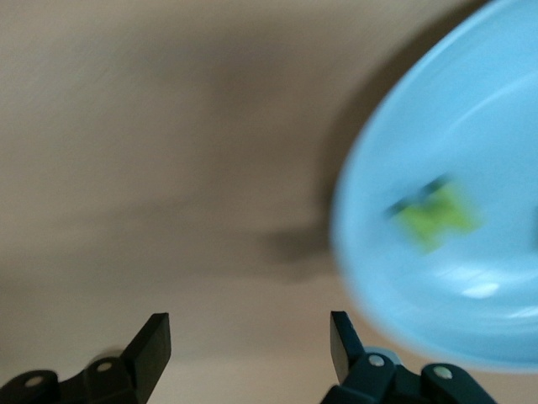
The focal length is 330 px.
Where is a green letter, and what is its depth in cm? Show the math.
Position in the image: (433, 216)
Edge pixels: (408, 233), (464, 199)
Apparent span = √((464 − 408)² + (233 − 199)²) = 66 px
Actual span ≈ 3.0 cm
Distance from the camera = focal length × actual span / apparent span = 330 × 3.0 / 66 = 15.0 cm
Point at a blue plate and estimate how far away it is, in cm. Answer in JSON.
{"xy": [471, 252], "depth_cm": 16.8}
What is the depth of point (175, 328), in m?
0.233
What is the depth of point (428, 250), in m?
0.170
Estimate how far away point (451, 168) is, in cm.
14.8
